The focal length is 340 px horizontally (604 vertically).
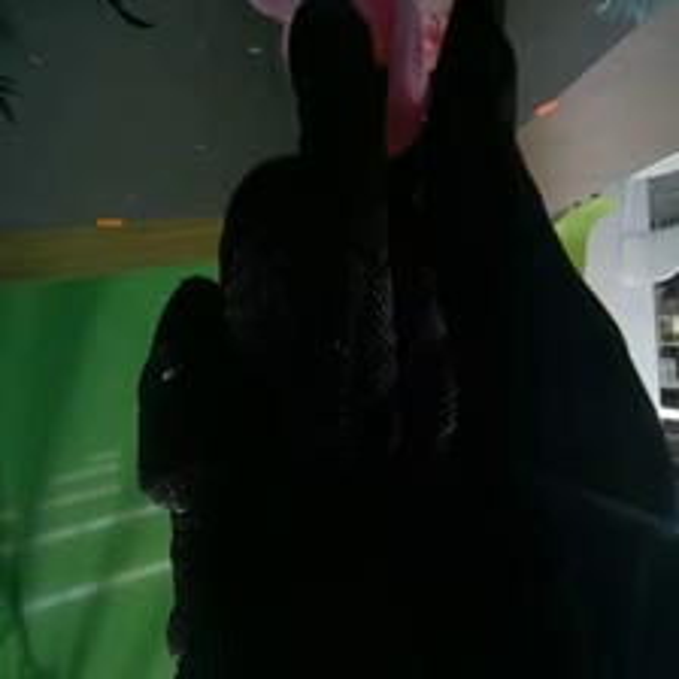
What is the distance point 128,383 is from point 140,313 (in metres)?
0.139

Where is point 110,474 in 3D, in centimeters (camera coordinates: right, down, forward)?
(-78.2, 26.0, 114.5)

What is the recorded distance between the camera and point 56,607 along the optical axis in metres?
1.097

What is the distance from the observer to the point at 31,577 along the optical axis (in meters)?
1.078

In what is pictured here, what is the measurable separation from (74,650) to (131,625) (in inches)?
6.48

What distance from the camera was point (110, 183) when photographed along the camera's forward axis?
0.222 meters

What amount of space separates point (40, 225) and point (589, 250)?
3199mm

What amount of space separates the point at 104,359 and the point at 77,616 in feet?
1.583

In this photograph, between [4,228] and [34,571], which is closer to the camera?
[4,228]

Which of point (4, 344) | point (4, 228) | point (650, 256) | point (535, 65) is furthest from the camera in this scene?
point (650, 256)

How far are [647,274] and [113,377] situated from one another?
8.550 ft

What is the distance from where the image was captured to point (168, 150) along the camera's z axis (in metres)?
0.204

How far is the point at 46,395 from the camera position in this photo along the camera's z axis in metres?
1.087

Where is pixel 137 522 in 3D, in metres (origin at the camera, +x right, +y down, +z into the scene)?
(-0.706, 0.360, 1.171)

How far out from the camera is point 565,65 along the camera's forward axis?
0.196 m

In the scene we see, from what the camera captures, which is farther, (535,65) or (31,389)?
(31,389)

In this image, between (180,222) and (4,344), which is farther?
(4,344)

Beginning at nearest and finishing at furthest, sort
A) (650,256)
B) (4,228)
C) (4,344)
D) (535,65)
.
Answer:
(535,65)
(4,228)
(4,344)
(650,256)

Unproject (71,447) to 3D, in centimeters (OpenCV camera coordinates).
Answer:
(-88.7, 20.2, 110.8)

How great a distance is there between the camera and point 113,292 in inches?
44.31

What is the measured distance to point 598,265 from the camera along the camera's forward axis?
261.4cm

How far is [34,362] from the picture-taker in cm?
107.8

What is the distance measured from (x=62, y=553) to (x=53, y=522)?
63mm
